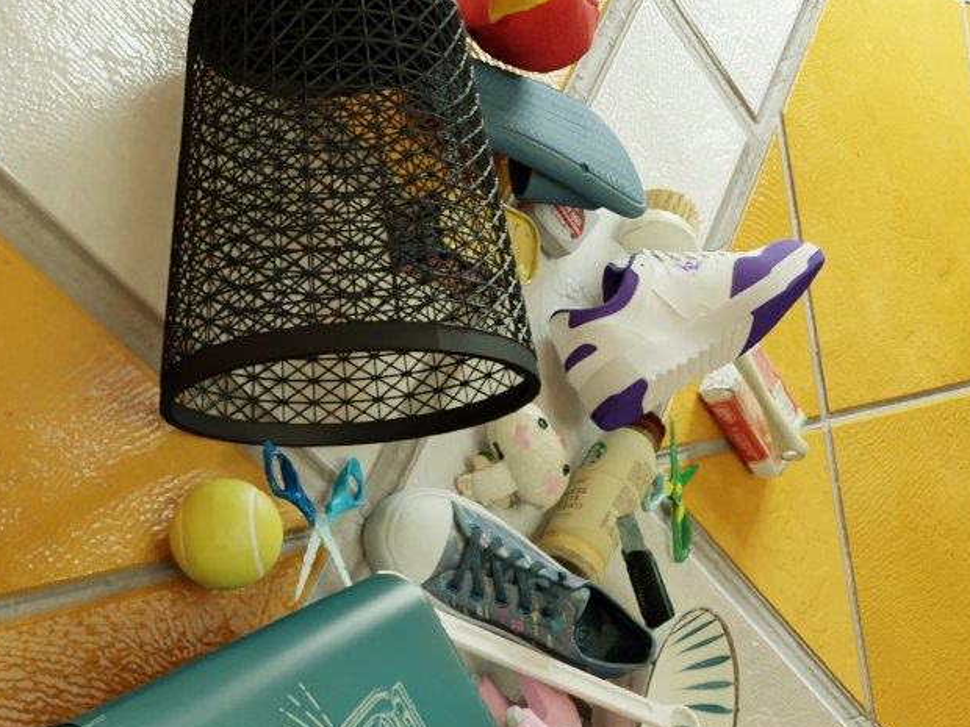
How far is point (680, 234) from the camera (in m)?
1.188
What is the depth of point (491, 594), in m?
0.960
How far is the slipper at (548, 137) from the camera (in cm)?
108.2
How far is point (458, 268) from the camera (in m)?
0.993
